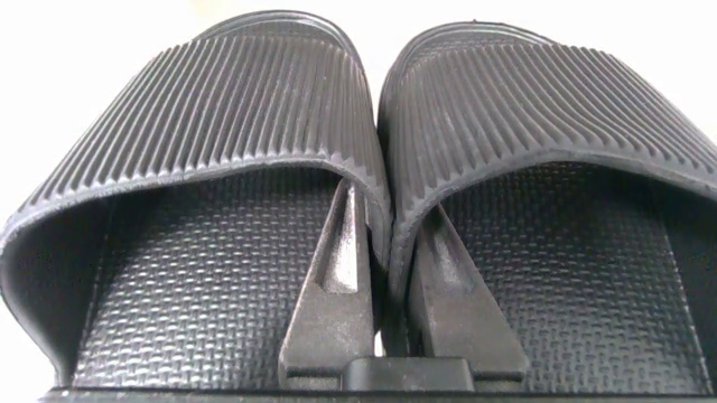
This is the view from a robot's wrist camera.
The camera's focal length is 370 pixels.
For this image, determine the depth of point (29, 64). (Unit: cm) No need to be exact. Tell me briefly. 23 centimeters from the camera.
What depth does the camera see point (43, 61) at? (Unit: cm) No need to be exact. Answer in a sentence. The camera is 23 centimeters from point (43, 61).
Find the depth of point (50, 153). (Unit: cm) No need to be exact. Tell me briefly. Roughly 22 centimeters from the viewpoint.
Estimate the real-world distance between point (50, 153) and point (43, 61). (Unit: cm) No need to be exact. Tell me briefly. Straight line: 6 centimeters.
